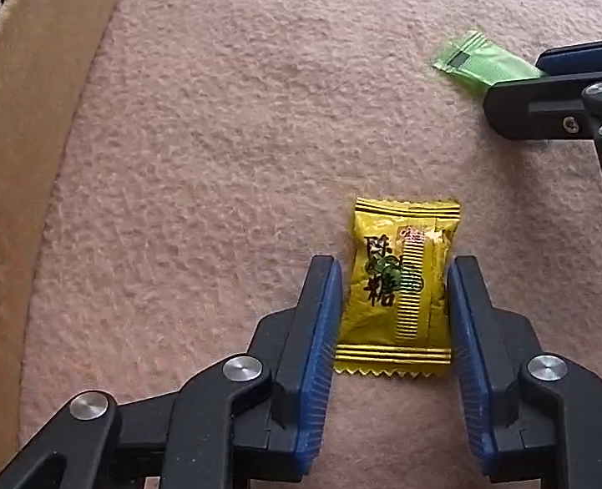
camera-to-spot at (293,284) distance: 0.129 m
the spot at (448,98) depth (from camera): 0.154 m
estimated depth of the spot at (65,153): 0.142 m
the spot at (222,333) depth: 0.122 m
